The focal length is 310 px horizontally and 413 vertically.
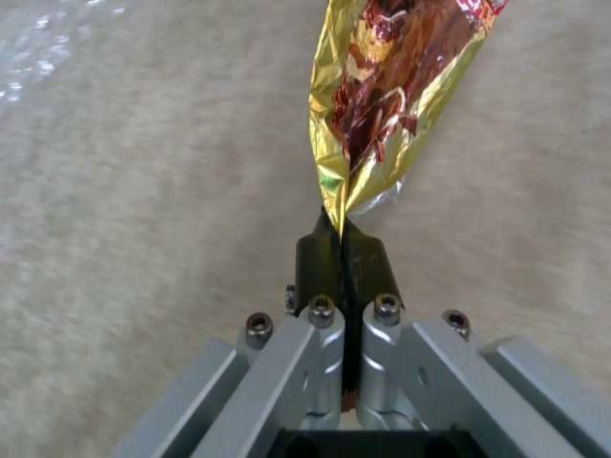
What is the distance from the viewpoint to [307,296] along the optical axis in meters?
0.101

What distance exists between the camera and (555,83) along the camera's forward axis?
19.9 centimetres

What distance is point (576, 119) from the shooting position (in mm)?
195

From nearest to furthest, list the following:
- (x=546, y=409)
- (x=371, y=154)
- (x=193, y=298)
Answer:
(x=546, y=409)
(x=371, y=154)
(x=193, y=298)

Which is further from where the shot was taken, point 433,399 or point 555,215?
point 555,215

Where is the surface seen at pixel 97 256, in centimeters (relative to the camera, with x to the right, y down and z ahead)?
(-11.7, 1.0, 17.3)

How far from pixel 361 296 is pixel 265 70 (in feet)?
0.453

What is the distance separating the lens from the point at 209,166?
0.600ft

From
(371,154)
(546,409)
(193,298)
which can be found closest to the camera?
(546,409)

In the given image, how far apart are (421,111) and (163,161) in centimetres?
14.3

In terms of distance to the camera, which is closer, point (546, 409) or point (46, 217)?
point (546, 409)

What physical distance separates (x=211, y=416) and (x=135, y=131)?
0.527 ft

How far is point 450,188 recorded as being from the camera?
7.27 inches

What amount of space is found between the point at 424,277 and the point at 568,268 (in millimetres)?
84

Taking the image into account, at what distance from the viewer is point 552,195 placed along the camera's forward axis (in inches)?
7.32

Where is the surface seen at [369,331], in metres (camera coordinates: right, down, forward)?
(0.018, 0.022, 0.090)

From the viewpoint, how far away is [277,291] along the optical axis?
0.172 meters

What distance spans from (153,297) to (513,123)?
0.748ft

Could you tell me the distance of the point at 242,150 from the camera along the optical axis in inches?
7.27

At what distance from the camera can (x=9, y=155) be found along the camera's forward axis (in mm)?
182

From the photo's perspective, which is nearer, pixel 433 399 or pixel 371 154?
pixel 433 399

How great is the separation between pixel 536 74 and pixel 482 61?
1.39 inches

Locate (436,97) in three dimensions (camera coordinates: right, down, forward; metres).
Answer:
(0.055, -0.043, 0.131)
